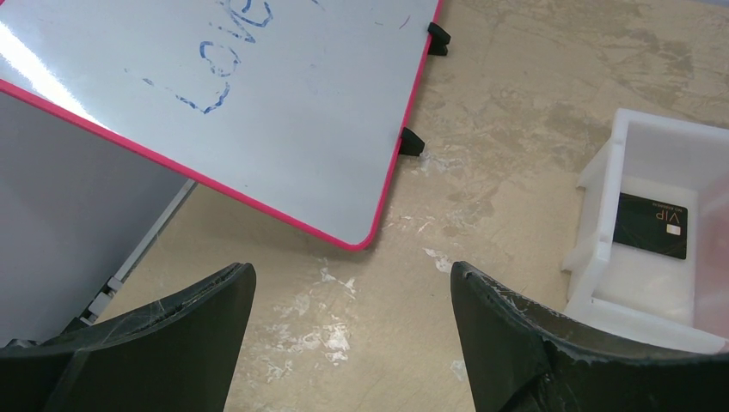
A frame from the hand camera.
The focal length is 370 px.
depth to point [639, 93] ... 41 centimeters
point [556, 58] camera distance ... 44 centimeters
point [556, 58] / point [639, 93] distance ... 10 centimeters
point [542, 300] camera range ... 33 centimeters
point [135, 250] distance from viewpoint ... 42 centimeters
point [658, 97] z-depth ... 40 centimeters
